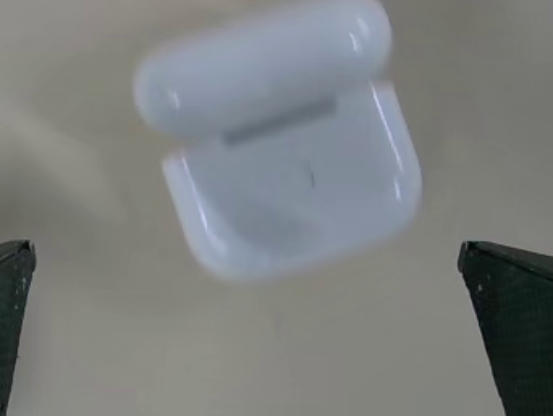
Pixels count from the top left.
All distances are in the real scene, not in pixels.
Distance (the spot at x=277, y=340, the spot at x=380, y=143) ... 0.047 m.
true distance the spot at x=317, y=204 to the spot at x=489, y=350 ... 0.051 m.
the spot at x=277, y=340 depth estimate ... 0.136 m.
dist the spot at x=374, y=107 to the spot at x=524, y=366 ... 0.067 m.
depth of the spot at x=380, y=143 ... 0.138 m.
